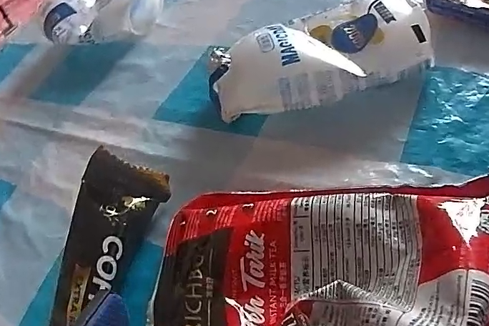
To place the white pouch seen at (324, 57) at the horizontal centre of the image, should we move it left or right?
left
To drag the red snack packet across to the white pouch, does it go up or down in the image?
up
Is the red snack packet farther from or closer to the camera than the white pouch? State which.
closer
Please say which way the red snack packet must be moved horizontally for it to be centred in this photo.
left
